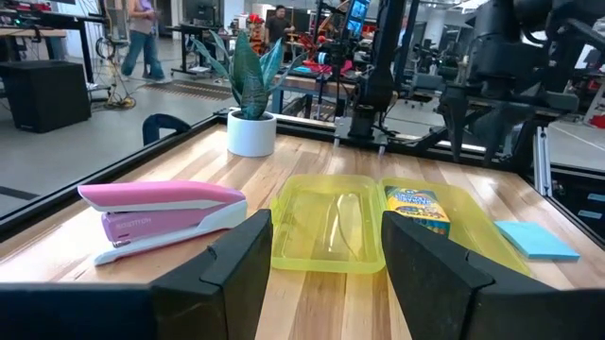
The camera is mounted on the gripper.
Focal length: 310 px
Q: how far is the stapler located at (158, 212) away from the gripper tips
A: 0.266 m
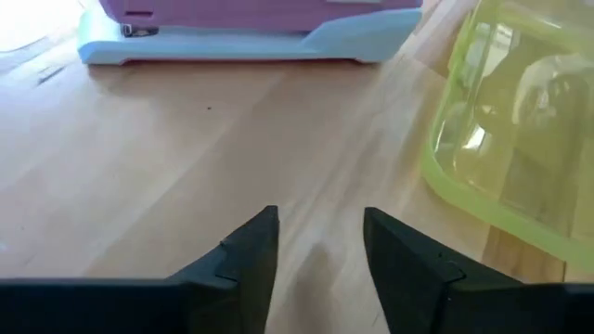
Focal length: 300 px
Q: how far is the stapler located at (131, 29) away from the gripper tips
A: 0.118 m
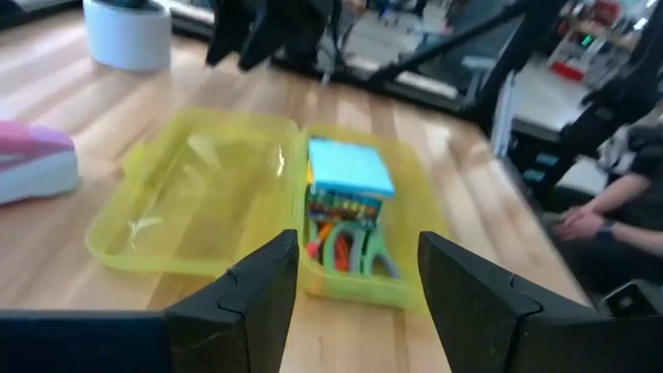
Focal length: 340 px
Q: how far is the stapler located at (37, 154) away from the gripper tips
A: 0.258 m
